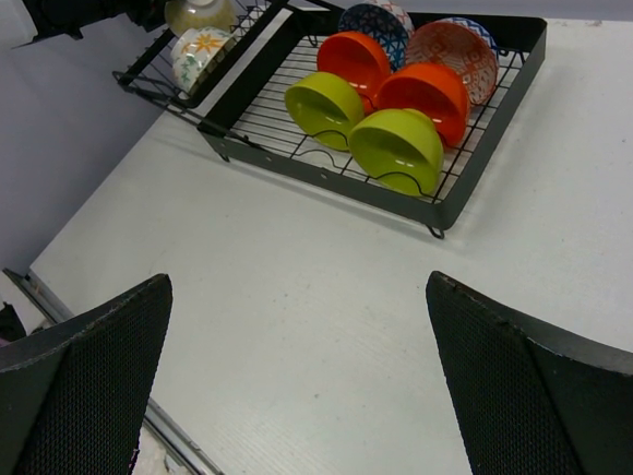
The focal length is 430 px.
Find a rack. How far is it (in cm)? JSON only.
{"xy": [259, 126], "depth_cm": 67.9}
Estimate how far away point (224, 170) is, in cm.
67.4
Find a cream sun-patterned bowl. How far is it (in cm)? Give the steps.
Location: (199, 49)
Edges: (176, 78), (217, 28)
Size in the image = sqrt((217 - 176)**2 + (78 - 28)**2) = 65 px
True size ~ 8.9 cm
Depth = focal length * true size / size in the image = 430 * 8.9 / 65 = 58.9 cm
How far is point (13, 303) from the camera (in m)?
0.688
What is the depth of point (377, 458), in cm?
38.5
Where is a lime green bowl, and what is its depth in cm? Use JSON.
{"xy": [387, 130], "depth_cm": 43.1}
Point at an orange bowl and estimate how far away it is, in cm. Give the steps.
Location: (429, 87)
Edges: (391, 75), (467, 117)
Size in the image = sqrt((467 - 391)**2 + (117 - 75)**2) = 87 px
True size ~ 9.3 cm
Depth = focal length * true size / size in the image = 430 * 9.3 / 87 = 46.0 cm
